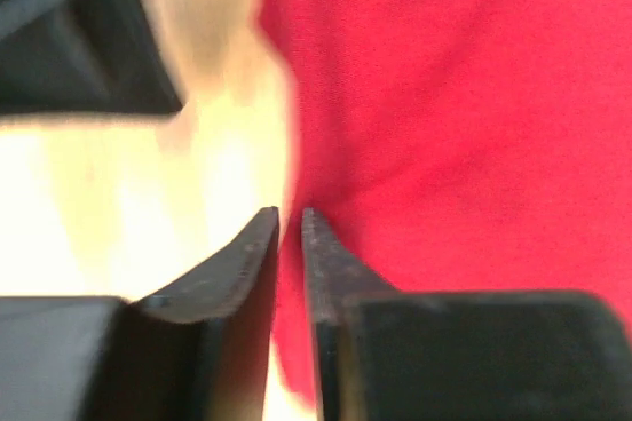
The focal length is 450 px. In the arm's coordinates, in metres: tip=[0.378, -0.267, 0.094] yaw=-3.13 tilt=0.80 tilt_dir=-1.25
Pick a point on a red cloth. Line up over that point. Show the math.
Red cloth: at (471, 34)
Spot straight below the gripper: (333, 185)
Gap right in the image ≈ 0.057 m
Gap up in the image ≈ 0.064 m
Image right, in the arm's axes = (cos(yaw), sin(yaw)) = (cos(-3.13), sin(-3.13)) = (-1.000, -0.012)
Image up, in the arm's axes = (-sin(yaw), cos(yaw)) = (0.012, -1.000)
Move = gap right × image right + gap up × image up = 0.057 × (-1.000, -0.012) + 0.064 × (0.012, -1.000) = (-0.056, -0.065) m
Goal = tip + move = (0.378, -0.267) + (-0.056, -0.065) = (0.322, -0.332) m
Length of the move = √((-0.056)² + (-0.065)²) = 0.086 m
Lined up already (within 0.02 m)? 0.086 ≥ 0.02, so no
